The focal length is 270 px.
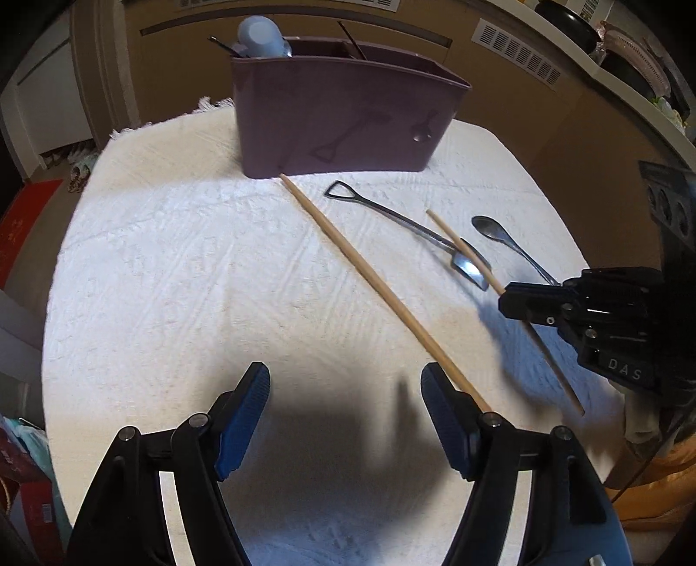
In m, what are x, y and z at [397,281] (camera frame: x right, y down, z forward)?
(0.034, -0.010, 0.176)

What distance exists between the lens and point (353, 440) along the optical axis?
5.05 inches

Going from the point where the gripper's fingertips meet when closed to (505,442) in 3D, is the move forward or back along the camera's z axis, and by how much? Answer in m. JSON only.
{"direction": "back", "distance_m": 0.071}

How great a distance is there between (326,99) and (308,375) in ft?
0.578

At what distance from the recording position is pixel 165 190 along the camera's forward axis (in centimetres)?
17.3

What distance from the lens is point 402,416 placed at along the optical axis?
0.455ft

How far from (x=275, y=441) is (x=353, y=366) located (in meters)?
0.060

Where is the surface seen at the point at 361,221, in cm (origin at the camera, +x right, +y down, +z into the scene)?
(1.1, -5.5, 19.4)

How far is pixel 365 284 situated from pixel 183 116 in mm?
302

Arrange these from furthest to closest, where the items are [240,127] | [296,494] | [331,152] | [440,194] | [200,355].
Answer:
[440,194], [331,152], [240,127], [200,355], [296,494]

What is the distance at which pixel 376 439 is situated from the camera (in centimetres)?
13.1

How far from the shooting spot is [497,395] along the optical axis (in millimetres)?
154

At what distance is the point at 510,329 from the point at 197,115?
392mm

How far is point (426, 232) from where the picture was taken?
198mm

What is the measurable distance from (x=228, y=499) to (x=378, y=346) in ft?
0.405

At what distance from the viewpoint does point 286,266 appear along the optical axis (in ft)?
0.542

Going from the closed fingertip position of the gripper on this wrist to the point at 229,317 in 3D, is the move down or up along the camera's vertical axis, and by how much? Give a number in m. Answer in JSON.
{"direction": "up", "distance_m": 0.023}

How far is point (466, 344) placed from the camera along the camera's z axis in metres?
0.167

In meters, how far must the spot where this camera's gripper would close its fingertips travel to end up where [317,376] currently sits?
0.020

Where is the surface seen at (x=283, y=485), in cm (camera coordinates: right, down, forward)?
(-3.2, 9.7, 11.0)

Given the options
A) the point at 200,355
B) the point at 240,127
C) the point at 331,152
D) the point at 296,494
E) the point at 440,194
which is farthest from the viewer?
the point at 440,194

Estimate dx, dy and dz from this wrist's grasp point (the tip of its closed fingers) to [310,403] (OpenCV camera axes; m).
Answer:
(-0.019, 0.022, 0.003)

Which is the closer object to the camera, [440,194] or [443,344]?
[443,344]

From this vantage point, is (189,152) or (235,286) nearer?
(235,286)

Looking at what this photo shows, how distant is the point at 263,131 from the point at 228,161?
0.063m

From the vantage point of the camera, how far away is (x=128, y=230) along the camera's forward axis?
5.98 inches
